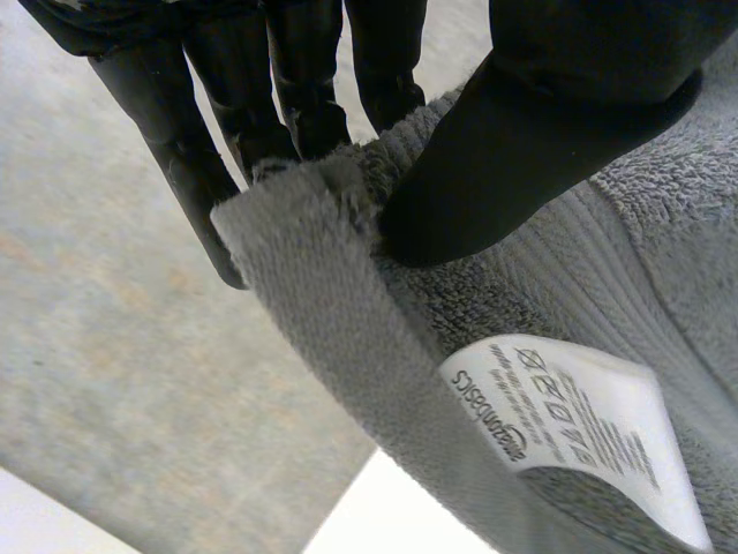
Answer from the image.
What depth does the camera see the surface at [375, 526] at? About 60.0 centimeters
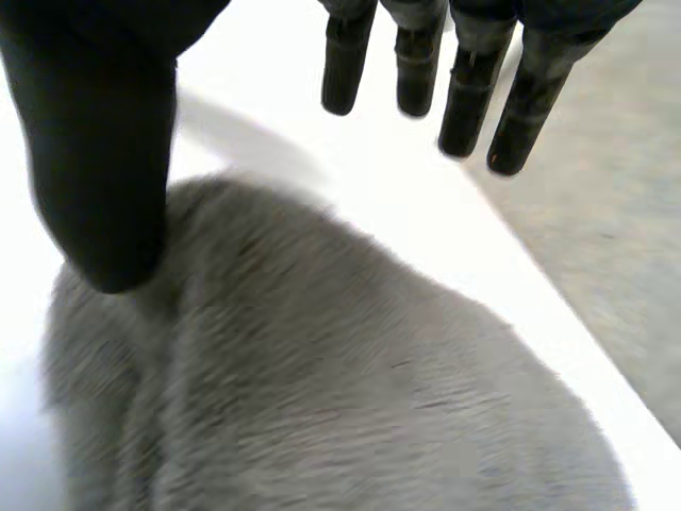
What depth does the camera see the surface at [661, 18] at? About 59.6 centimeters
